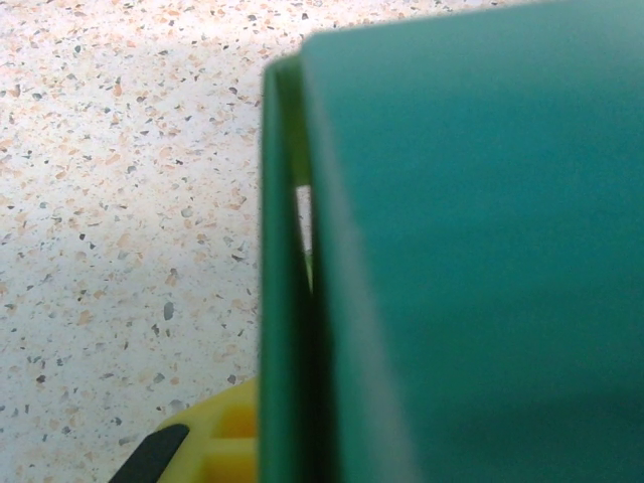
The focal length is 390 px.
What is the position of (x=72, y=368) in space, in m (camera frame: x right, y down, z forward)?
(-0.075, 0.038, 0.117)

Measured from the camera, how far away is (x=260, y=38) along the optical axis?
0.160 metres

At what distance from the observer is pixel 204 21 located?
6.46 inches

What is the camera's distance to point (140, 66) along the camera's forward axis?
0.513 feet

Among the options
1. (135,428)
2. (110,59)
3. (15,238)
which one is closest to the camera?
(135,428)

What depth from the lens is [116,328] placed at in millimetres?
121

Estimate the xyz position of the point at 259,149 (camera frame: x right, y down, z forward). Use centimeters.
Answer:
(-2.3, -3.3, 14.2)

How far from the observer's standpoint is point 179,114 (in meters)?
0.148

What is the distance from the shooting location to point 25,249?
13.0cm

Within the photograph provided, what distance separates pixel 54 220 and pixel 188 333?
6.4 centimetres

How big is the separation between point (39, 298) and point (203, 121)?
82 mm

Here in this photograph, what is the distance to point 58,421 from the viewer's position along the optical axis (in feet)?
0.367

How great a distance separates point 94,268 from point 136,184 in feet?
0.105

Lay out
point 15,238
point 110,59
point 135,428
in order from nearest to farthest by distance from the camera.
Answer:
point 135,428, point 15,238, point 110,59

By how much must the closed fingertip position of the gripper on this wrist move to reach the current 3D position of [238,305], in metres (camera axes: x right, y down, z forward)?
(-0.027, -0.014, 0.029)

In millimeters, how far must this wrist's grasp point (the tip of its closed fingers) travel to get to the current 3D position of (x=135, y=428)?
61

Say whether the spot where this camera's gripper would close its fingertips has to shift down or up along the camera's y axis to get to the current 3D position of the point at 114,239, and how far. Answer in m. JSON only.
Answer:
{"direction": "up", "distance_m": 0.035}

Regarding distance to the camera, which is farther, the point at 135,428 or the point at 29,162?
the point at 29,162

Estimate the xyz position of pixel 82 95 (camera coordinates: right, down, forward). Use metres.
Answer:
(-0.094, -0.057, 0.152)

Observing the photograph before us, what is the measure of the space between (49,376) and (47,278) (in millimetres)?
31

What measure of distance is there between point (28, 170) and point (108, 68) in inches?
2.00

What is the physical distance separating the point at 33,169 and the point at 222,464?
136 millimetres

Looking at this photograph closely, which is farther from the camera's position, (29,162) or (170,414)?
(29,162)

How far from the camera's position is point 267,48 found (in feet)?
0.519

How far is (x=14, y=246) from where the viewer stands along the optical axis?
0.131 metres

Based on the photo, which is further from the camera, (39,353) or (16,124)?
(16,124)

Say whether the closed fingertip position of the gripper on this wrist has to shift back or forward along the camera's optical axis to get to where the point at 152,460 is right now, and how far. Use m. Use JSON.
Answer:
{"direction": "back", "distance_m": 0.039}
